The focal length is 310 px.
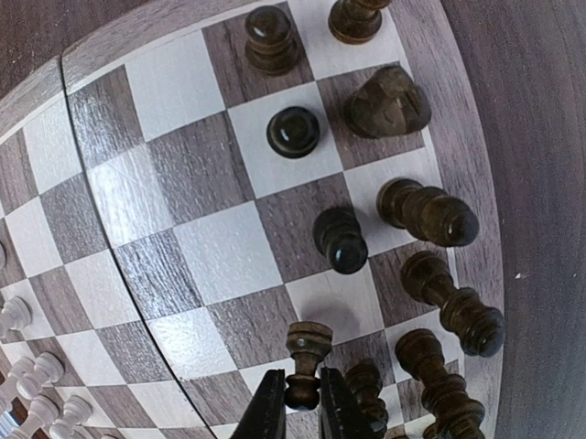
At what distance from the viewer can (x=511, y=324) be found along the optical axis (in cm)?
14.1

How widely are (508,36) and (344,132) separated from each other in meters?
0.11

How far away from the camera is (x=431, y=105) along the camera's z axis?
0.310 ft

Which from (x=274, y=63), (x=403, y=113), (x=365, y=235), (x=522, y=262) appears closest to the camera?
(x=403, y=113)

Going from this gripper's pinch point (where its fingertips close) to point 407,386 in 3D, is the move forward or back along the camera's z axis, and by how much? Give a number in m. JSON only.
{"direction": "forward", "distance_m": 0.024}

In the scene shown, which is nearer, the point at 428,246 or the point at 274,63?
the point at 274,63

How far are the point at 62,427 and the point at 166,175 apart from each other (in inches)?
5.45

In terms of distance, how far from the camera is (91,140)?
93 millimetres

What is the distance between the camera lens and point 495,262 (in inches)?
4.18

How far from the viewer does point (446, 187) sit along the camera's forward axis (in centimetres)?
10.0

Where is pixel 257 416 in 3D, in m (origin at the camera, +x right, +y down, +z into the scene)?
(-0.010, 0.049, 0.065)

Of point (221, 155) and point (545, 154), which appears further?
point (545, 154)

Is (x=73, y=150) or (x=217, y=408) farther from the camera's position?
(x=217, y=408)

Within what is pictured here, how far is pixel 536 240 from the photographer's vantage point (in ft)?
0.43

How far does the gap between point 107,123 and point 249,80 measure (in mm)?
53

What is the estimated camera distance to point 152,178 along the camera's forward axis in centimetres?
9.7

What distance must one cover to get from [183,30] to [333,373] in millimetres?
121

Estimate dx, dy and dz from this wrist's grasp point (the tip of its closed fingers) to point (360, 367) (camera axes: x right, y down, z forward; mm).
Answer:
(23, 5, 20)

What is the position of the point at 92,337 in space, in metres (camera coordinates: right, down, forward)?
(-0.090, 0.053, 0.109)

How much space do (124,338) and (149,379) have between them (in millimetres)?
22

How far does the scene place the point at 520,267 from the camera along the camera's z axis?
13.4 cm

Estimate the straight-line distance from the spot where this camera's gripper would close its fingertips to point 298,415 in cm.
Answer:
4.2

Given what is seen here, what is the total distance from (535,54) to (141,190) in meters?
0.19

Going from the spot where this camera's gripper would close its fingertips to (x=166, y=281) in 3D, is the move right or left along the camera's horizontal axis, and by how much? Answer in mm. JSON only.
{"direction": "left", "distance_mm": 49}

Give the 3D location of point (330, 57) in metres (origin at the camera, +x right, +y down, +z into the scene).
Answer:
(0.010, -0.052, 0.091)

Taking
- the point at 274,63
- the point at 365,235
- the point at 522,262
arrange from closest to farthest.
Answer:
1. the point at 274,63
2. the point at 365,235
3. the point at 522,262

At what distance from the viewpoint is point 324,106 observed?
0.09 m
